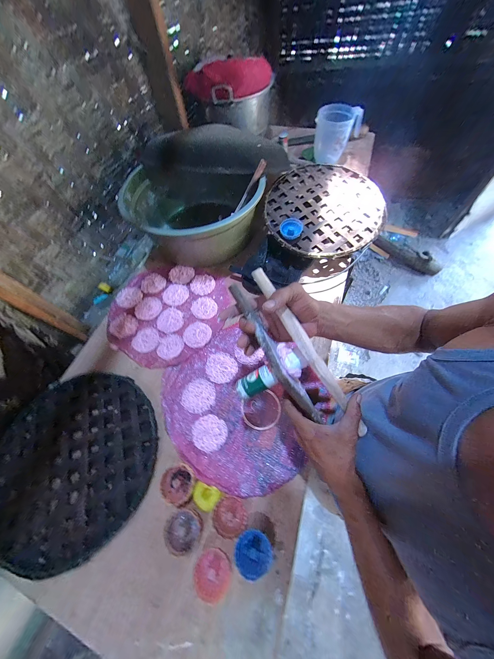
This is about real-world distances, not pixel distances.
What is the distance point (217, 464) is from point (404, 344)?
16.36 inches

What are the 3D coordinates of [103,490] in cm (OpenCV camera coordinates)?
(-28.4, 31.8, 42.0)

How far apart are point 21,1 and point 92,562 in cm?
104.9

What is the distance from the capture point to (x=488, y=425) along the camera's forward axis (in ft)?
0.620

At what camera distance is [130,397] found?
1.632ft

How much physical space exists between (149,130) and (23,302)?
692mm

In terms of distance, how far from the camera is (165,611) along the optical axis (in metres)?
0.343

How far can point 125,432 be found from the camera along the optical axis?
46.7 cm

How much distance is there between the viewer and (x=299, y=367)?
314mm

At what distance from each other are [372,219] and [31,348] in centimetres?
92.3

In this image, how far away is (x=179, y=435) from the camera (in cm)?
45.8

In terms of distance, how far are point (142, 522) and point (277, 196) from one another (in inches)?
33.18

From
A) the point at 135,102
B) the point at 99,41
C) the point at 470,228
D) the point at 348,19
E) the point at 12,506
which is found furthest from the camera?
the point at 470,228

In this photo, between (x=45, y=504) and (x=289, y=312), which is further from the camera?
(x=45, y=504)

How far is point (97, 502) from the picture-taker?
411mm

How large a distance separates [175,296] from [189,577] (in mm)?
591

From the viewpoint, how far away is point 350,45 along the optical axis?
1022mm

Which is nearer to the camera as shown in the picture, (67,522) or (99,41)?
(67,522)

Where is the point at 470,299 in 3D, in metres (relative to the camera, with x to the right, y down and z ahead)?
(1.343, -0.183, 1.281)

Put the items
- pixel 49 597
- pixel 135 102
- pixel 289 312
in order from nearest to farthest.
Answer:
pixel 289 312
pixel 49 597
pixel 135 102

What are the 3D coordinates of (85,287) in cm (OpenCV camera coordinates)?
(-54.1, -14.2, 71.4)

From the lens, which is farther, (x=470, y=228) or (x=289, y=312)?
(x=470, y=228)

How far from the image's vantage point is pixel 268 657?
312 mm
